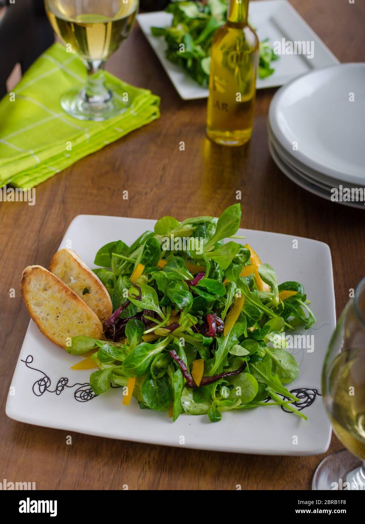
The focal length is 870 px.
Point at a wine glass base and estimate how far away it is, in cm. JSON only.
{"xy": [92, 106], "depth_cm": 102.3}
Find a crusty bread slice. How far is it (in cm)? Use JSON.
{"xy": [57, 307], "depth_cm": 71.8}
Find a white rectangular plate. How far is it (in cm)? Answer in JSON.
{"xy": [187, 427], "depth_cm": 65.2}
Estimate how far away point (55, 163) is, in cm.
95.4
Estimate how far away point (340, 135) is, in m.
0.961
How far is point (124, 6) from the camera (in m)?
0.942
